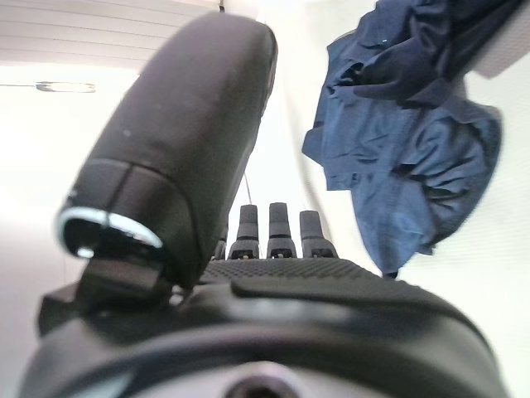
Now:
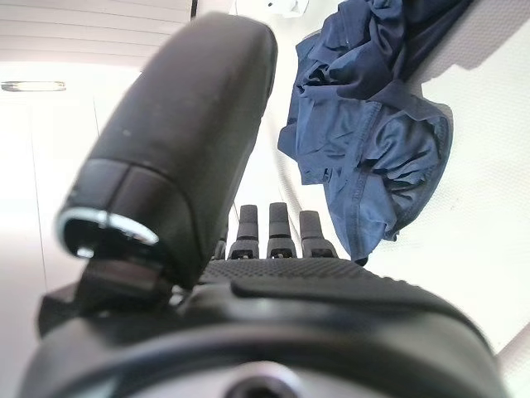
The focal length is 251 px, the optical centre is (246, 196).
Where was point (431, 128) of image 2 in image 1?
[479, 132]
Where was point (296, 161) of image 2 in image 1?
[322, 165]
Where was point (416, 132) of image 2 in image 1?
[461, 136]
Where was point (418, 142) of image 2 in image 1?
[463, 147]
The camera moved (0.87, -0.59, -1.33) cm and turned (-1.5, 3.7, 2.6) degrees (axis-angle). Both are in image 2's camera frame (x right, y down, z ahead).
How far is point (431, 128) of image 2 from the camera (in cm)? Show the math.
In image 1: (479, 132)
Lens distortion: small
Without the rotation = (479, 132) rotated by (1.5, -3.7, -2.6) degrees = (449, 119)
Disparity in x = 449 − 431 = 18 px
Pixels from centre = 449 − 246 = 203 px
Depth = (focal length × move right − pixels from centre × move ahead) / disparity = (251 × 0.87 − 203 × (-1.33)) / 18 = (218.37 − (-269.99)) / 18 = 488.36 / 18 = 27.1 cm
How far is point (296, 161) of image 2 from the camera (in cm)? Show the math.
In image 1: (322, 165)
Lens distortion: small
Without the rotation = (322, 165) rotated by (1.5, -3.7, -2.6) degrees = (303, 156)
Disparity in x = 303 − 296 = 7 px, too small to triangulate
Estimated depth ≈ 44.6 cm
